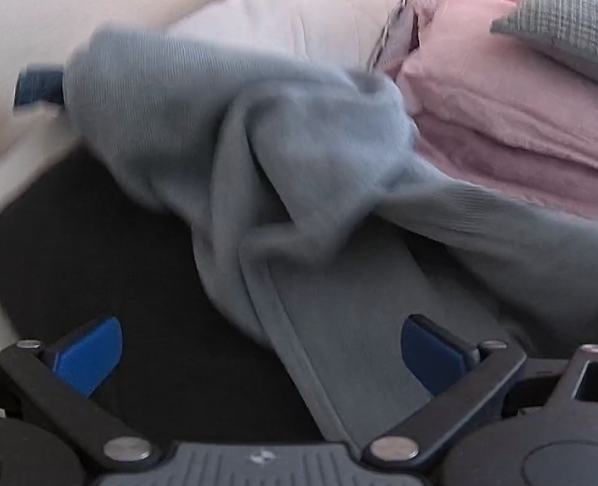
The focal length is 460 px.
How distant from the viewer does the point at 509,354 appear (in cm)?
9.2

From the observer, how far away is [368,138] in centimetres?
23.1

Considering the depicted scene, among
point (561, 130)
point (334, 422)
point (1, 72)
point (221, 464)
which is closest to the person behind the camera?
point (221, 464)

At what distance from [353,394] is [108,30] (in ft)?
0.82

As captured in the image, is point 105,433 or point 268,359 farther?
point 268,359

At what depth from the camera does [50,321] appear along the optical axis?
0.25 m

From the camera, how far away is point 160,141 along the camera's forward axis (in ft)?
0.79

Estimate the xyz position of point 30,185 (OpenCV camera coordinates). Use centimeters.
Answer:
(-18.9, -3.8, 27.9)

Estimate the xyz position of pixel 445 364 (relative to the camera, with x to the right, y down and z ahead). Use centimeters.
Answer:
(3.7, 3.1, 10.9)

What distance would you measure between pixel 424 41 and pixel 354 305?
0.59 m

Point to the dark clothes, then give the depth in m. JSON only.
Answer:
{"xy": [104, 261], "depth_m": 0.259}

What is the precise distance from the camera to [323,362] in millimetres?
218

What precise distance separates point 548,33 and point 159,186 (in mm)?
584

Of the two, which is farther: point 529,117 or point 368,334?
point 529,117

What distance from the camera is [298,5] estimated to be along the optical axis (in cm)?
62.1

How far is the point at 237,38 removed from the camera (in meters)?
0.52

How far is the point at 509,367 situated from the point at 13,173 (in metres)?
0.39

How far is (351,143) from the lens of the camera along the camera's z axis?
22.4 centimetres
